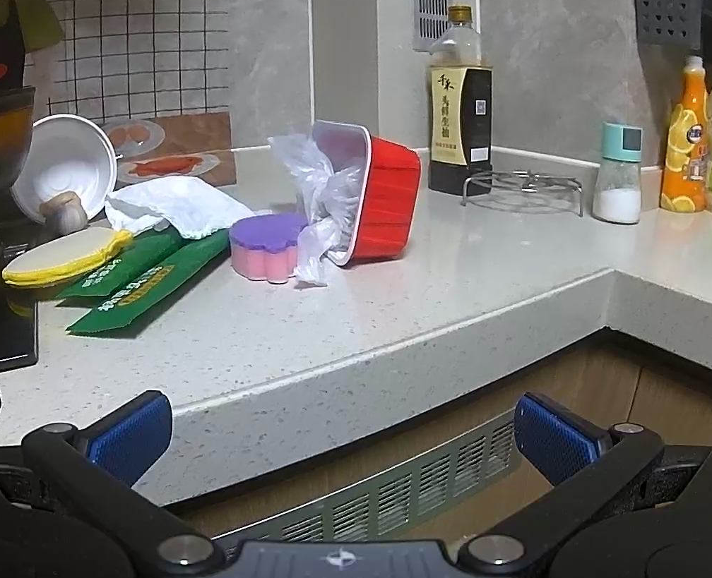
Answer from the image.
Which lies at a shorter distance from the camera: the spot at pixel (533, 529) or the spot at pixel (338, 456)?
Of the spot at pixel (533, 529) and the spot at pixel (338, 456), the lower depth value goes to the spot at pixel (533, 529).

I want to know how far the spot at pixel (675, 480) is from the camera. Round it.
The spot at pixel (675, 480) sits 8 cm from the camera.

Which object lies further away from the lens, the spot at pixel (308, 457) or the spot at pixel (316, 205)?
Of the spot at pixel (308, 457) and the spot at pixel (316, 205), the one with the larger depth is the spot at pixel (316, 205).

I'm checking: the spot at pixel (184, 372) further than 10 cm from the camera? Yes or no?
yes

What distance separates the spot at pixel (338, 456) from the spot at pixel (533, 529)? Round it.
Between the spot at pixel (338, 456) and the spot at pixel (533, 529), the distance is 27 cm.

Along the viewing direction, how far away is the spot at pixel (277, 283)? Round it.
The spot at pixel (277, 283) is at a depth of 39 cm.

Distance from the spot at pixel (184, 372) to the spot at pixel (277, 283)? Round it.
The vector from the spot at pixel (277, 283) to the spot at pixel (184, 372) has a length of 14 cm.

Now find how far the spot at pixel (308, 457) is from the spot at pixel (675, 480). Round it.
A string stretched from the spot at pixel (675, 480) to the spot at pixel (308, 457) would measure 25 cm.

